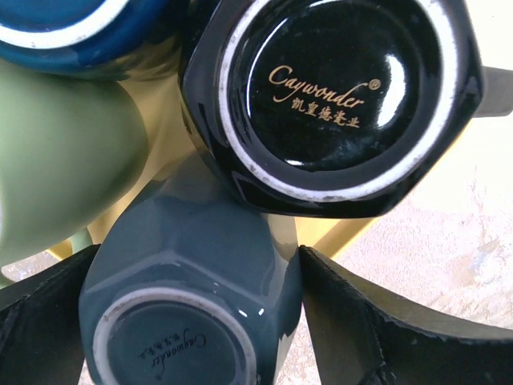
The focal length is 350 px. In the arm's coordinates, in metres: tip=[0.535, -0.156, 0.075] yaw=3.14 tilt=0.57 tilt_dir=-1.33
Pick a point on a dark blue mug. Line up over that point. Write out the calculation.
Dark blue mug: at (108, 39)
Going straight down, the gripper lands at: (200, 252)
Error right in the image ≈ -0.021 m
Error up in the image ≈ 0.081 m
Image right, in the arm's axes = (cos(yaw), sin(yaw)) = (cos(3.14), sin(3.14)) = (-1.000, 0.002)
Image up, in the arm's axes = (-sin(yaw), cos(yaw)) = (-0.002, -1.000)
Move = error right × image right + error up × image up = -0.021 × (-1.000, 0.002) + 0.081 × (-0.002, -1.000) = (0.021, -0.081) m
Goal = tip + move = (0.535, -0.156) + (0.021, -0.081) = (0.556, -0.237) m
Length of the move = √(0.021² + (-0.081)²) = 0.084 m
Lined up to begin with (within 0.02 m)? 0.084 ≥ 0.02, so no
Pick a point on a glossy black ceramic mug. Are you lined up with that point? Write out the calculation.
Glossy black ceramic mug: at (337, 87)
Going straight down, the gripper lands at: (200, 252)
Error right in the image ≈ 0.040 m
Error up in the image ≈ 0.067 m
Image right, in the arm's axes = (cos(yaw), sin(yaw)) = (cos(3.14), sin(3.14)) = (-1.000, 0.002)
Image up, in the arm's axes = (-sin(yaw), cos(yaw)) = (-0.002, -1.000)
Move = error right × image right + error up × image up = 0.040 × (-1.000, 0.002) + 0.067 × (-0.002, -1.000) = (-0.040, -0.067) m
Goal = tip + move = (0.535, -0.156) + (-0.040, -0.067) = (0.495, -0.223) m
Length of the move = √((-0.040)² + (-0.067)²) = 0.078 m
Lined up (within 0.02 m)? 0.078 ≥ 0.02, so no
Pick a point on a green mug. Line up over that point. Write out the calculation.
Green mug: at (12, 151)
Going straight down, the gripper lands at: (200, 252)
Error right in the image ≈ -0.049 m
Error up in the image ≈ 0.049 m
Image right, in the arm's axes = (cos(yaw), sin(yaw)) = (cos(3.14), sin(3.14)) = (-1.000, 0.002)
Image up, in the arm's axes = (-sin(yaw), cos(yaw)) = (-0.002, -1.000)
Move = error right × image right + error up × image up = -0.049 × (-1.000, 0.002) + 0.049 × (-0.002, -1.000) = (0.049, -0.049) m
Goal = tip + move = (0.535, -0.156) + (0.049, -0.049) = (0.584, -0.205) m
Length of the move = √(0.049² + (-0.049)²) = 0.069 m
Lined up to begin with (within 0.02 m)? 0.069 ≥ 0.02, so no
